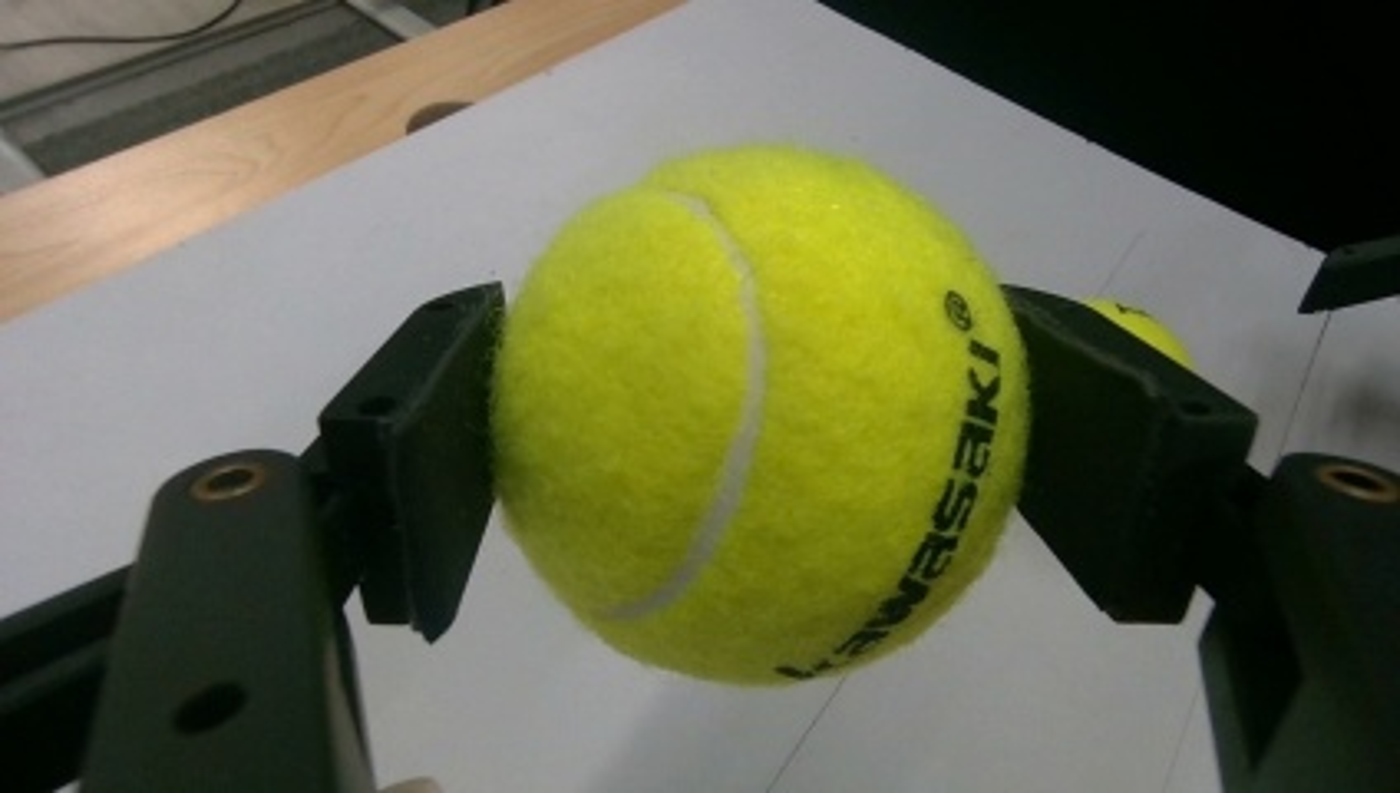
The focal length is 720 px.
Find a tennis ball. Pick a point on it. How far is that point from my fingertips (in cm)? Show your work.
Where the fingertips would meet: pixel (730, 365), depth ≈ 10.8 cm
Tennis ball: pixel (761, 401), depth ≈ 5.8 cm
Ahead = object depth − fingertip depth = 5.8 − 10.8 = -5.0 cm
Right of the fingertips ≈ 0.0 cm
Down from the fingertips ≈ 0.5 cm
Distance = √(ahead² + right² + down²) = √((-5.0)² + 0.0² + 0.5²) = 5.0 cm
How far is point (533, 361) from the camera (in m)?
0.070
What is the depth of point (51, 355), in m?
0.248
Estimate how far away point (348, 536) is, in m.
0.074
